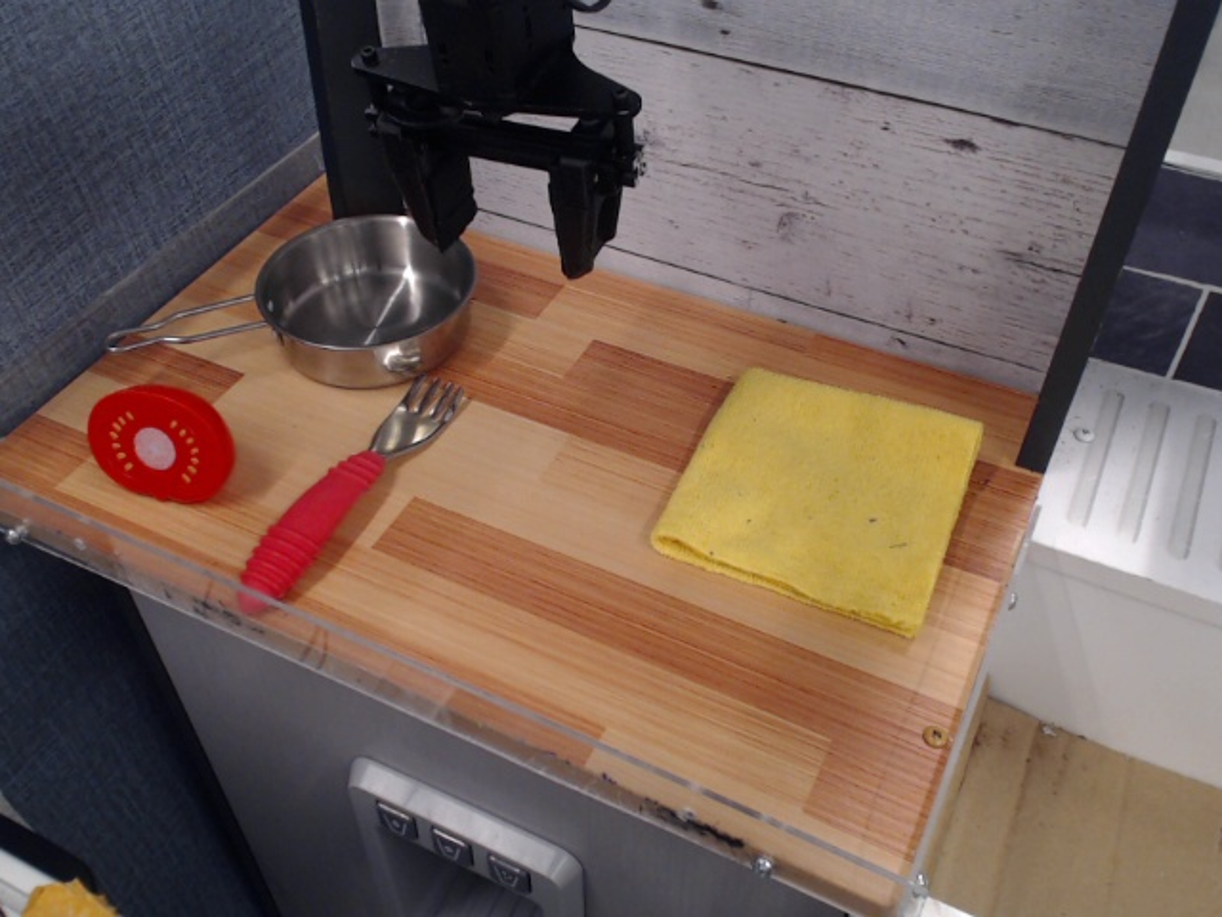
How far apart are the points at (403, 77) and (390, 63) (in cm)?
1.1
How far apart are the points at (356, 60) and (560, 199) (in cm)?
8.5
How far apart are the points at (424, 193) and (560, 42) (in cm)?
6.9
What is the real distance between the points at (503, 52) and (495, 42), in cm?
0.4
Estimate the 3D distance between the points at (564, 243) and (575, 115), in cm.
4.8
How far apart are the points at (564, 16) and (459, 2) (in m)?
0.047
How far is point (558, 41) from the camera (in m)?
0.375
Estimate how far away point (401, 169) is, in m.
0.396
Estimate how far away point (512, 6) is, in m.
0.344
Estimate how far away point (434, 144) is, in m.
0.394
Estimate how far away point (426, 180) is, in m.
0.398
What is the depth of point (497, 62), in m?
0.348
